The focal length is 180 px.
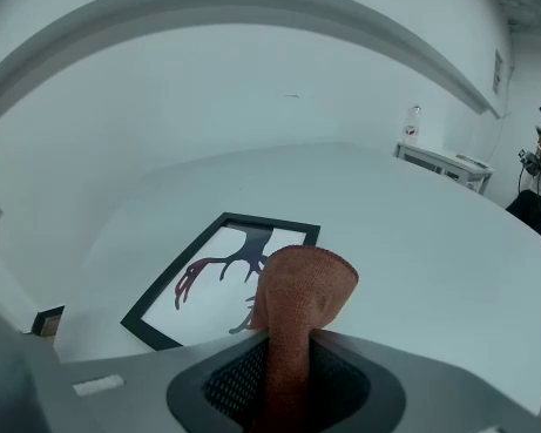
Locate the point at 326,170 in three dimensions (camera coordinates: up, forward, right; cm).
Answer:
(12.5, 45.8, 14.7)

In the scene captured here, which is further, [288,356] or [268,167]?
[268,167]

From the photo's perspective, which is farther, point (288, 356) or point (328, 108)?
point (328, 108)

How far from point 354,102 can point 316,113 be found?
10.02 inches

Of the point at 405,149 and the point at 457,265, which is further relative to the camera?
the point at 405,149

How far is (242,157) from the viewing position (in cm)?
65.6

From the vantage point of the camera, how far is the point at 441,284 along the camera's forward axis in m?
0.13

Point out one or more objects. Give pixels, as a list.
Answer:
- rust cloth (292, 300)

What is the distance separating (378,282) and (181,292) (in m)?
0.20

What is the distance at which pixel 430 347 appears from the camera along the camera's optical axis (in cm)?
8.4

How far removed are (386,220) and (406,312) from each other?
161 mm

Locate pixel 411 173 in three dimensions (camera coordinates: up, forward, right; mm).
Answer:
(153, 454, 432)

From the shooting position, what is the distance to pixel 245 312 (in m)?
0.13

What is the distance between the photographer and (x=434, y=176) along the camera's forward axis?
435 millimetres

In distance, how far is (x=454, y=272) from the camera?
5.45 inches

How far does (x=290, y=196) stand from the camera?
0.33 m

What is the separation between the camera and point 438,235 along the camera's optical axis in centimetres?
19.9

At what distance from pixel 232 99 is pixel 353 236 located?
77.5cm
